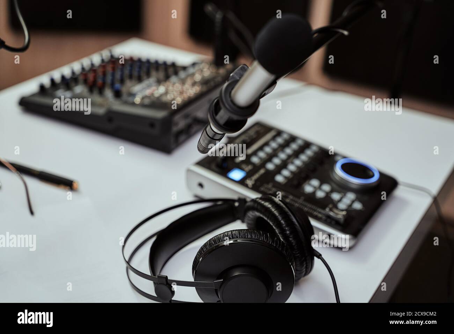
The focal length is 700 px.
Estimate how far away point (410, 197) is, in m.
1.045
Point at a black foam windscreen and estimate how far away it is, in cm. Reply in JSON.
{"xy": [284, 44], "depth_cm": 59.2}
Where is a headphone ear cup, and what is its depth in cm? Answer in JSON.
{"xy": [245, 236], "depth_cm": 75.7}
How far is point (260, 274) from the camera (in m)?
0.758
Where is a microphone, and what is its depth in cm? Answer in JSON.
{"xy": [257, 78], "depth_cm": 61.1}
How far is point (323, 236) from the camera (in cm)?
90.8
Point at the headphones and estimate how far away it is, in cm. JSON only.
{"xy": [233, 251], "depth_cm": 75.4}
